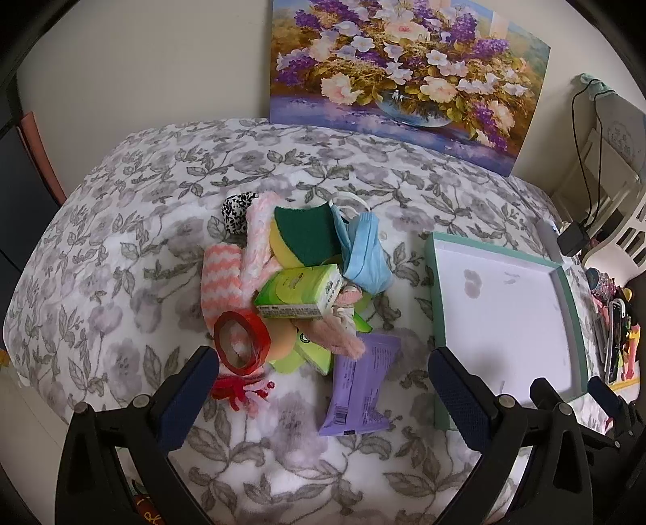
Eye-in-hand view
**Say which is nearer to the lens: the teal-rimmed white tray or the green tissue pack at (x=298, y=290).**
The green tissue pack, it seems.

**Estimate the distance that separates the red tape roll at (x=240, y=341) and the flower painting at (x=407, y=72).**
21.3 inches or so.

**Between the flower painting and the red tape roll, which is further from where the shot was taken?**
The flower painting, by depth.

**How far does the camera sit from the blue face mask?**
It's 8.6 inches away.

**Give me the range from the camera to the purple wipes pack at (x=361, y=387).**
I'd estimate 7.4 inches.

